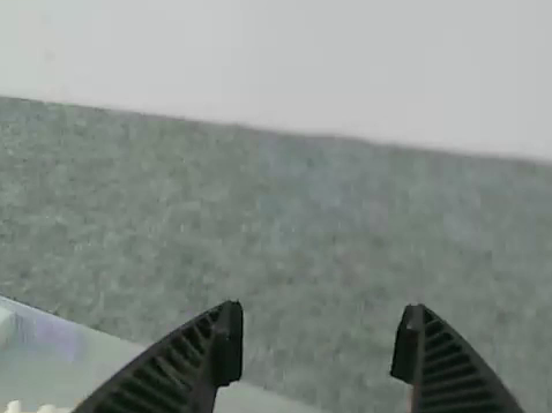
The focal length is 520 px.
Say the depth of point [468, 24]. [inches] 16.9
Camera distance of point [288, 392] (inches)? 10.2
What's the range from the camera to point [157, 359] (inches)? 3.9
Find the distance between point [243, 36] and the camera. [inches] 17.1
